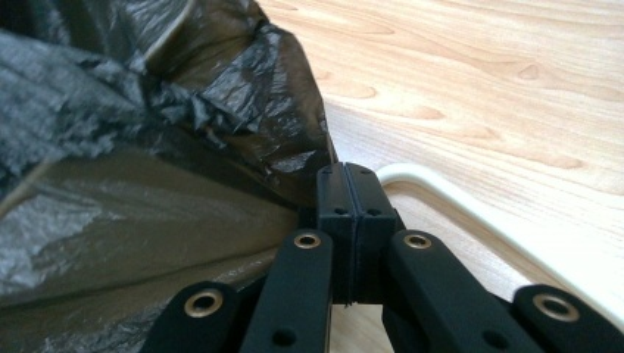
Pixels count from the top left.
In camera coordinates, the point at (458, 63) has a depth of 23.8cm.
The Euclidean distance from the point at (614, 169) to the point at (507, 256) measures 8.3cm.
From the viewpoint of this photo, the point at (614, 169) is 18.3cm away.
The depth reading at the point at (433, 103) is 22.6cm.
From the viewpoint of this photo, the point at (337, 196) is 9.3cm away.
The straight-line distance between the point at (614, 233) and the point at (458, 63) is 14.3cm.
